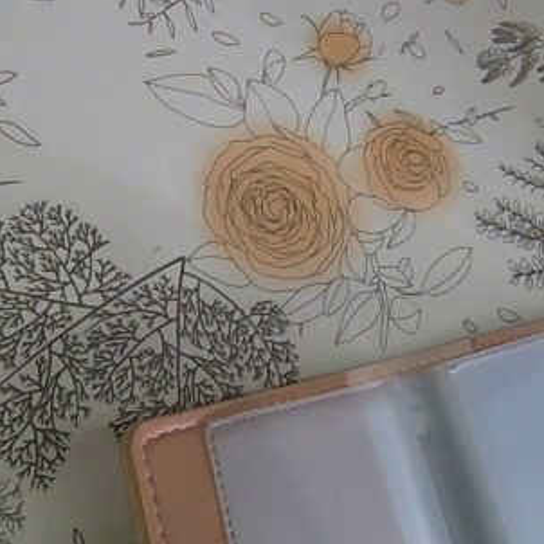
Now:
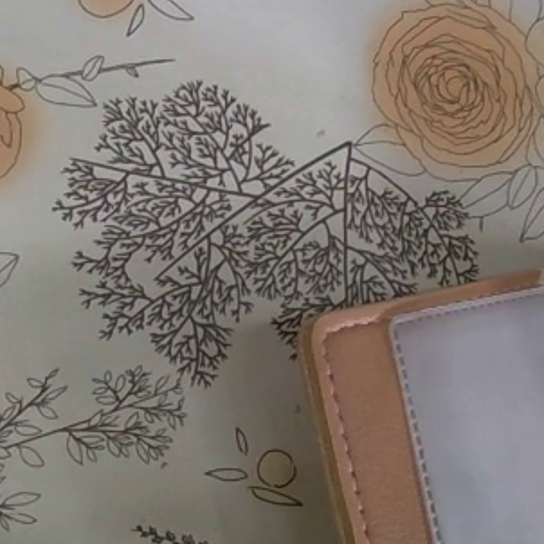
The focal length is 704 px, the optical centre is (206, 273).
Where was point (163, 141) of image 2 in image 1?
[8, 256]
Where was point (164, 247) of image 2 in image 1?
[7, 356]
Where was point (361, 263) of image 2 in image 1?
[192, 368]
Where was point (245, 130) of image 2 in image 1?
[86, 246]
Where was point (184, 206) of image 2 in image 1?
[27, 317]
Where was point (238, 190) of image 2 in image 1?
[79, 301]
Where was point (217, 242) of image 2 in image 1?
[57, 350]
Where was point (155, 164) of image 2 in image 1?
[0, 278]
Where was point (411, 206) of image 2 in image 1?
[238, 314]
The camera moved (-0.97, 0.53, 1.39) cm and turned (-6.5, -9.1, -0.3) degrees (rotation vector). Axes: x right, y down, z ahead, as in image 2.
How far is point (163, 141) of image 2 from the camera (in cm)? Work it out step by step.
Same point in image 1: (8, 256)
Lens distortion: small
Corrected for the turn = (8, 256) rotated by (6.5, 9.1, 0.3) degrees = (124, 176)
Parallax in x = 124 − 163 = -39 px
Pixels from centre = 124 − 206 = -82 px
Depth = (focal length × move right − pixels from centre × move ahead) / parallax = (704 × (-0.97) − (-82) × 1.39) / (-39) = (-682.88 − (-113.98)) / (-39) = -568.9 / (-39) = 14.6 cm
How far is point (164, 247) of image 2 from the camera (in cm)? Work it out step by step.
Same point in image 1: (7, 356)
Lens distortion: small
Corrected for the turn = (7, 356) rotated by (6.5, 9.1, 0.3) degrees = (124, 274)
Parallax in x = 124 − 164 = -40 px
Pixels from centre = 124 − 206 = -82 px
Depth = (focal length × move right − pixels from centre × move ahead) / parallax = (704 × (-0.97) − (-82) × 1.39) / (-40) = (-682.88 − (-113.98)) / (-40) = -568.9 / (-40) = 14.2 cm
